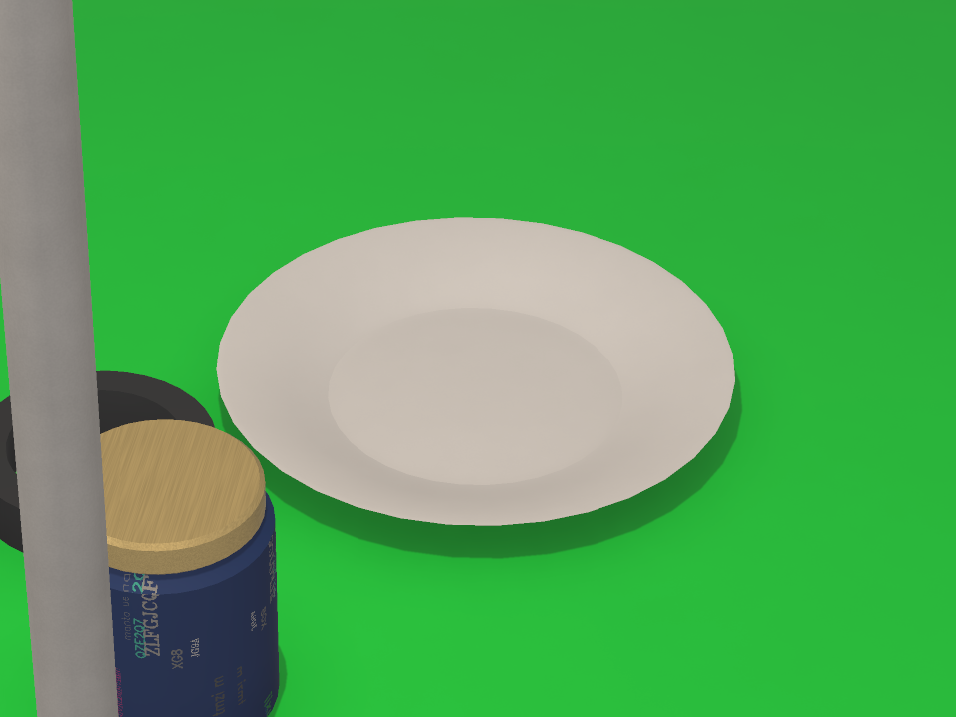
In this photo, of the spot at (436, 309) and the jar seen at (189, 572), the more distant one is the spot at (436, 309).
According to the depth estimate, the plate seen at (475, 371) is 1.5 m from the camera.
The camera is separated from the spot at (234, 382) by 1.4 m.
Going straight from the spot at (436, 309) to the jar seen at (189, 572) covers 0.3 m.
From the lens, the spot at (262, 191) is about 1.6 m away.
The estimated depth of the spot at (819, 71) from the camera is 1.7 m.
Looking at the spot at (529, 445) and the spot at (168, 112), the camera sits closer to the spot at (529, 445).
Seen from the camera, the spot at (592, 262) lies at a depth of 1.5 m.
